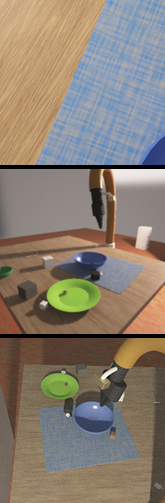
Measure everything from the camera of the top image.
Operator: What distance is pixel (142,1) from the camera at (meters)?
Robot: 0.364
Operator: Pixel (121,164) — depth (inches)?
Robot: 13.2
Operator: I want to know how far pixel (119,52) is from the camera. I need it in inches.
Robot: 14.1
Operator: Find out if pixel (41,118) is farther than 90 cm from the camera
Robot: no
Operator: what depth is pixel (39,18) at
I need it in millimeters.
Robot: 395
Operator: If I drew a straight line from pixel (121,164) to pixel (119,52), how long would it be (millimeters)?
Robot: 148
